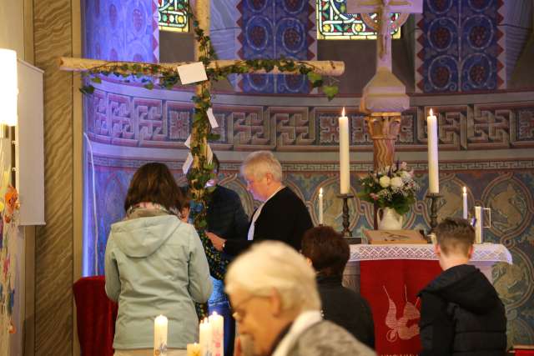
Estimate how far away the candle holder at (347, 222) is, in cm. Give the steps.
Opposite edges: (343, 194), (352, 244)
Physical size ≈ 32.6 cm
Size in pixels = sqrt((352 - 343)^2 + (244 - 194)^2) = 51 px
Focal length ≈ 1390 px
Distance = focal length * physical size / size in pixels = 1390 * 32.6 / 51 = 888.5 cm
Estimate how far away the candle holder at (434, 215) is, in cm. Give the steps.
Opposite edges: (429, 193), (432, 232)
Physical size ≈ 25.3 cm
Size in pixels = sqrt((432 - 429)^2 + (232 - 193)^2) = 39 px
Distance = focal length * physical size / size in pixels = 1390 * 25.3 / 39 = 901.7 cm
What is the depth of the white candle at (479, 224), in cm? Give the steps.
Opposite edges: (478, 205), (478, 243)
Physical size ≈ 23.8 cm
Size in pixels = 243 - 205 = 38 px
Distance = focal length * physical size / size in pixels = 1390 * 23.8 / 38 = 870.6 cm
